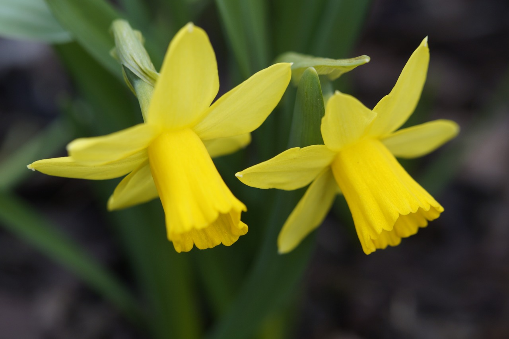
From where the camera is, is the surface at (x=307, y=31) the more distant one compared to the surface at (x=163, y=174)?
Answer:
yep
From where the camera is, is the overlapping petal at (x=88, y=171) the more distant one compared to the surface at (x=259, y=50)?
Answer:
nope
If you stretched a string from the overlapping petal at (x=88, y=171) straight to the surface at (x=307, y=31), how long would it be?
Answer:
8.7 cm
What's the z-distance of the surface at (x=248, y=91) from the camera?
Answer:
14.4 cm
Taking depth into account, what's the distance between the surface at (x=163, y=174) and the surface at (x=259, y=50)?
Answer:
6.1 cm
